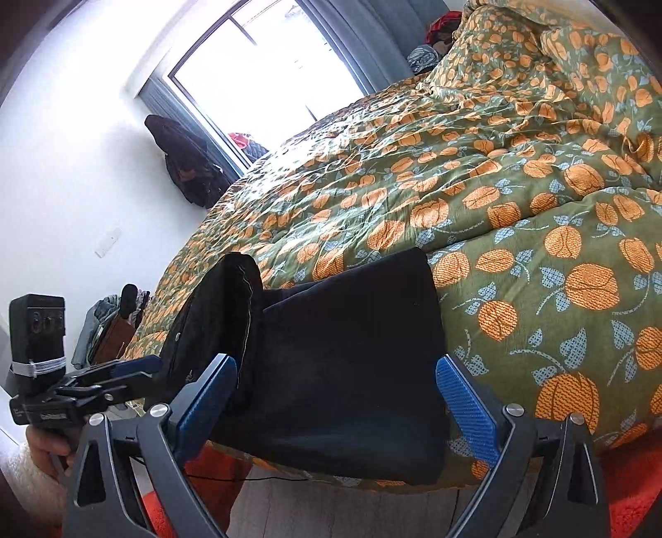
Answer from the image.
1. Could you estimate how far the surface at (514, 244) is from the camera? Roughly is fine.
16 cm
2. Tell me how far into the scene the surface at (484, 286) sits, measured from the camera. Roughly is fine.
16 cm
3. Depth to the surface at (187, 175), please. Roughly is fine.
219 cm
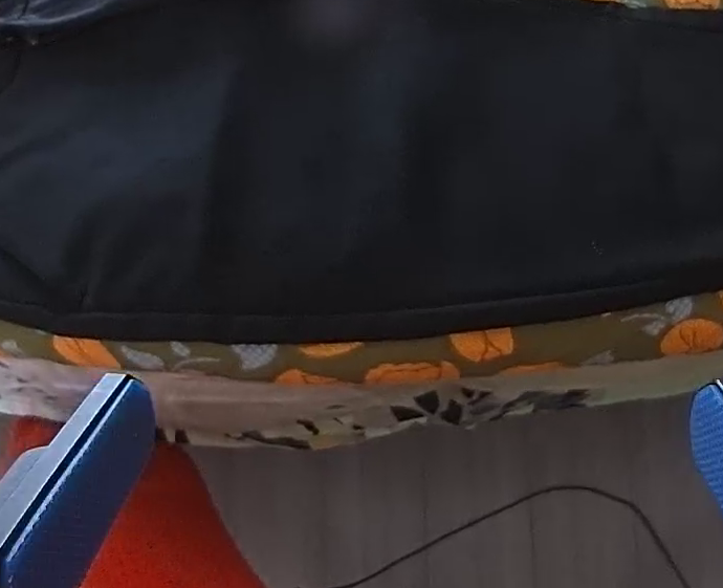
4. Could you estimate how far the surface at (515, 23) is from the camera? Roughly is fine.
33 cm
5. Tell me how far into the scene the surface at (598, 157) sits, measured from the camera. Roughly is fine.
29 cm
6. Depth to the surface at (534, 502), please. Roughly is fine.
69 cm
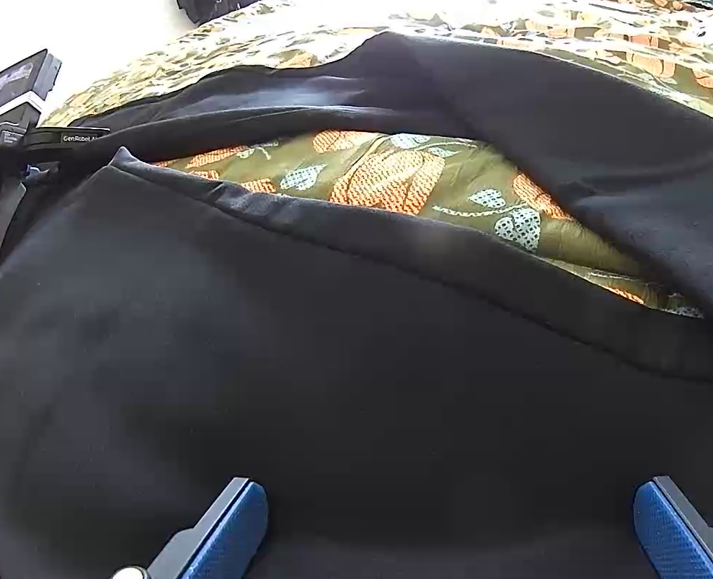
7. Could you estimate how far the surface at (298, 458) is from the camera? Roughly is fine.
12 cm
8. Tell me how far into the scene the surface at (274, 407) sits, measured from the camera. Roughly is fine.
12 cm
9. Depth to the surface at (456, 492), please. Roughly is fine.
10 cm
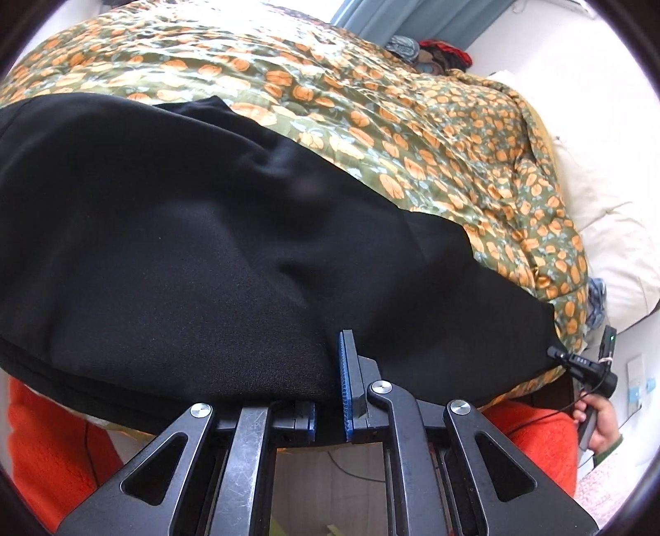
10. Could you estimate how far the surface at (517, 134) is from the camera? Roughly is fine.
69 cm
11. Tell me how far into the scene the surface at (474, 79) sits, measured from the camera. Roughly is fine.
92 cm
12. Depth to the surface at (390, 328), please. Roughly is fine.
16 cm
